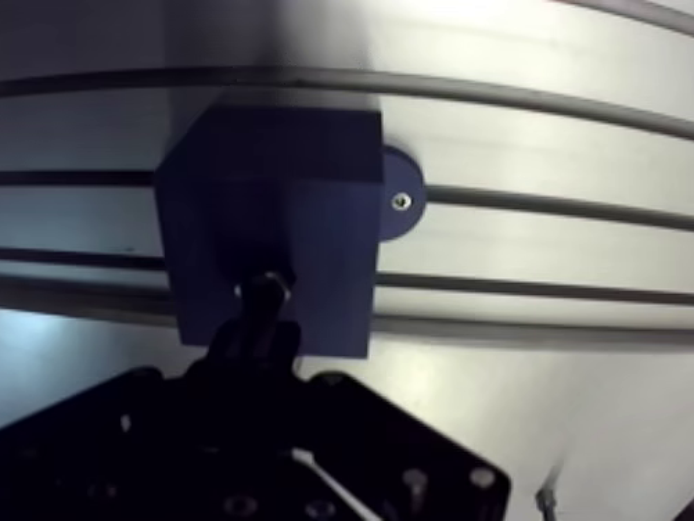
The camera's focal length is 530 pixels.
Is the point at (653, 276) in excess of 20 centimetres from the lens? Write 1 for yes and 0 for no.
1

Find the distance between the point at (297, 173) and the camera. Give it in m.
0.164 metres.

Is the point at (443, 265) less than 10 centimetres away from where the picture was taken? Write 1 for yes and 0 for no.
0

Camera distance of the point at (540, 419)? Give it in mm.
309 millimetres.

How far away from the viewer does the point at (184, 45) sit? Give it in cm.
20.2 centimetres.

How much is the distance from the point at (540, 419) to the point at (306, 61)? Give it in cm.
25.0 centimetres.

